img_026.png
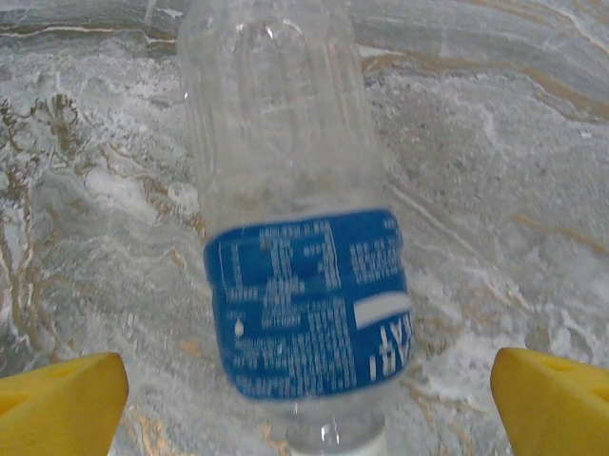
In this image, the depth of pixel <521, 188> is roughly 0.154 m.
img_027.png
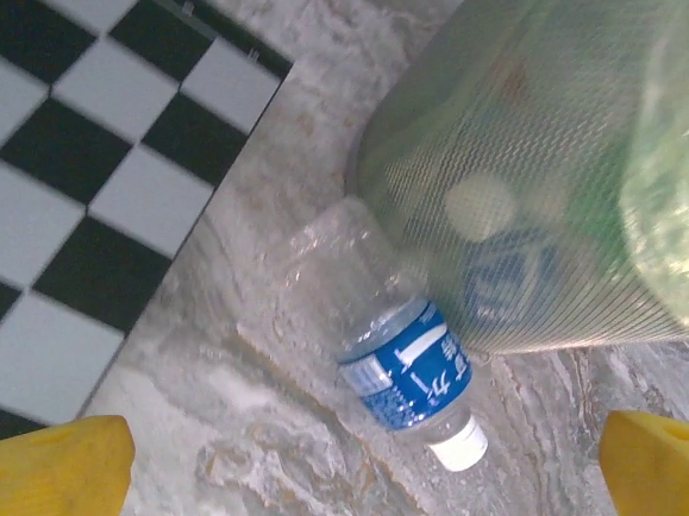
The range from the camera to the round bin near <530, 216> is 0.190 m.
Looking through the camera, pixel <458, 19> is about 0.244 m away.
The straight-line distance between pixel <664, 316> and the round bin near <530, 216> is 0.064 m.
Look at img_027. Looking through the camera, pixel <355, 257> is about 0.305 m away.
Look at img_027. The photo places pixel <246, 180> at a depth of 0.284 m.
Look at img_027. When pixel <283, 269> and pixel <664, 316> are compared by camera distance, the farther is pixel <283, 269>.
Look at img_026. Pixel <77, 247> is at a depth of 0.166 m.
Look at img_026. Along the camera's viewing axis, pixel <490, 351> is 0.149 m out.
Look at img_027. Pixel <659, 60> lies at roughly 0.132 m from the camera.
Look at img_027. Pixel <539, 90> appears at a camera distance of 0.175 m.
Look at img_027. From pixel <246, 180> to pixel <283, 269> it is 0.059 m.
